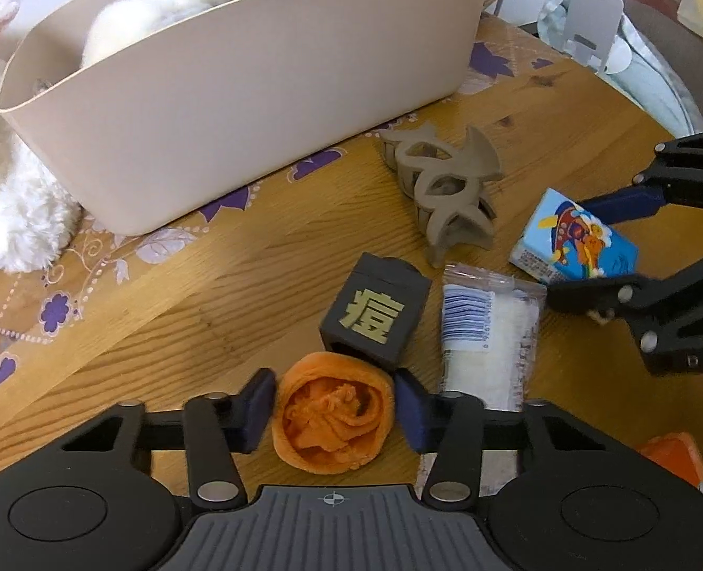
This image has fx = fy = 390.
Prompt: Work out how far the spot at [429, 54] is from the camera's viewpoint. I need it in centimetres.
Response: 20.8 cm

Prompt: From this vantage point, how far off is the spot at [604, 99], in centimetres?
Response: 28.1 cm

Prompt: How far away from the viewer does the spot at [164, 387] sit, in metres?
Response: 0.174 m

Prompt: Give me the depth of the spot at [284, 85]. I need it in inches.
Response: 6.8 in

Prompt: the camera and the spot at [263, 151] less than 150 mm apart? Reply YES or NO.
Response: NO

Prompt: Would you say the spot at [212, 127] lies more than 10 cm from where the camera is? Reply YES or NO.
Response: YES

